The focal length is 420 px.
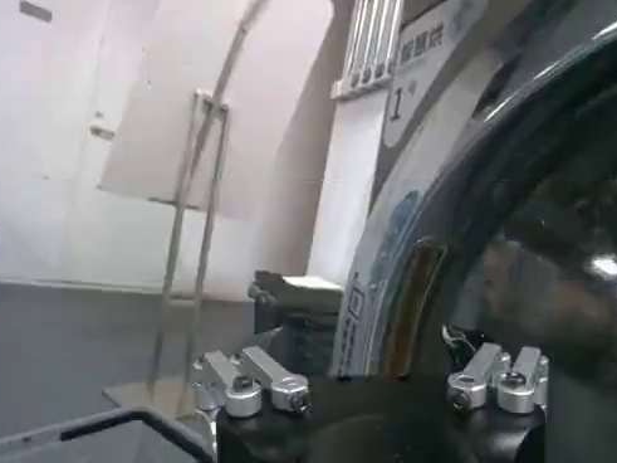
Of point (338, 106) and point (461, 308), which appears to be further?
point (338, 106)

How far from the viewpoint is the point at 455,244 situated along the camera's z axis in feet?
1.02

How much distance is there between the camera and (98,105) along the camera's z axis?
7.677 feet

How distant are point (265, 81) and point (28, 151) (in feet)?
4.86

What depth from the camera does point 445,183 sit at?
11.43 inches

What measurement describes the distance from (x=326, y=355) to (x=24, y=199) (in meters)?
1.76

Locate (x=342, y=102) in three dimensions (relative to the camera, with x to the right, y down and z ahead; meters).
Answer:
(0.182, -0.669, 2.174)

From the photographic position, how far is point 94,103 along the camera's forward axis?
7.644 ft

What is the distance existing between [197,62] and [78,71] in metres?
1.34

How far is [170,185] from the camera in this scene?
53.00 inches

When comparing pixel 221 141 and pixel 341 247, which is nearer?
pixel 221 141

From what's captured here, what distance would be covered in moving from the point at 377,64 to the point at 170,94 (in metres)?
0.97

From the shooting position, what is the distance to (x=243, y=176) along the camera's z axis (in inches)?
58.20

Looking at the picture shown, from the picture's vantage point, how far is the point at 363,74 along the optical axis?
6.327 feet

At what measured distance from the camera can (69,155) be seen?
2304 millimetres

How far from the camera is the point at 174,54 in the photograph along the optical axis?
1.24 m

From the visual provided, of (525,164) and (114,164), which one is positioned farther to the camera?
(114,164)

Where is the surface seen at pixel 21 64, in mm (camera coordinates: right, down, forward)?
(-1369, -798, 2139)

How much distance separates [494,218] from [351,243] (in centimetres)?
160.3

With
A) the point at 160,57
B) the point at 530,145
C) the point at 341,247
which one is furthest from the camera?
the point at 341,247

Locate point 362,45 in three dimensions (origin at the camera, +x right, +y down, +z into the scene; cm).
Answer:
(26.5, -89.4, 200.6)

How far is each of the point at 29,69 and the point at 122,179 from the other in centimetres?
134.2

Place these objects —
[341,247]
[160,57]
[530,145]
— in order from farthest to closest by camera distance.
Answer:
[341,247]
[160,57]
[530,145]
